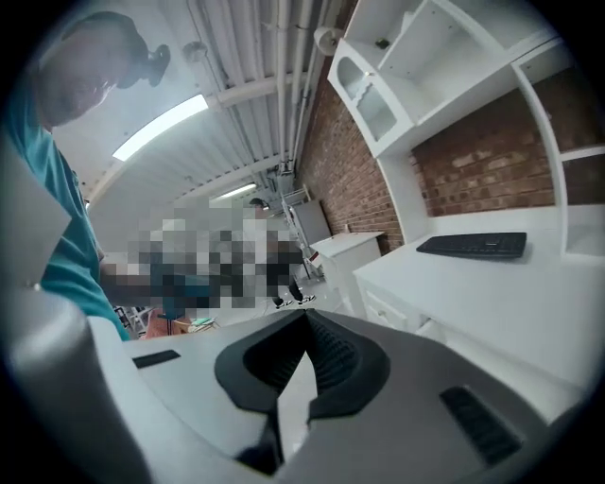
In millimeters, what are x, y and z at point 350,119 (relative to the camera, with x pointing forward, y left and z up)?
(1053, -381, 1122)

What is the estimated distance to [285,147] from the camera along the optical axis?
8.216 ft

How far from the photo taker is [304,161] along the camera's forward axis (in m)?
2.66

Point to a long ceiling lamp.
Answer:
(161, 129)

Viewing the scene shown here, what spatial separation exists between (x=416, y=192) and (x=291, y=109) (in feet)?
6.09

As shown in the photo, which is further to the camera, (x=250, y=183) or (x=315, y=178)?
(x=250, y=183)

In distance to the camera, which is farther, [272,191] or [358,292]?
[272,191]

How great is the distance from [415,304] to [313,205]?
2549 millimetres

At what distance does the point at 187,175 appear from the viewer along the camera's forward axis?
217.8 cm

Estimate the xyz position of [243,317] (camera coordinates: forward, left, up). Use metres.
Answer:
(2.142, 1.100, -1.271)

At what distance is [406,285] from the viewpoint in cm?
40.3

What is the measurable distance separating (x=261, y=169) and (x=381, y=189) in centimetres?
288.1

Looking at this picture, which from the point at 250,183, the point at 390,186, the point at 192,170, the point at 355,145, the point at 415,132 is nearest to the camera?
the point at 415,132

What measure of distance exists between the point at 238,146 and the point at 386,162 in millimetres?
2638

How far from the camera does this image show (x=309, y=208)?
105.82 inches

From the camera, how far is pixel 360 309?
129.1 centimetres

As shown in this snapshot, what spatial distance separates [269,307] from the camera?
2.21 m

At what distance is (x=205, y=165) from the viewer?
2.23m
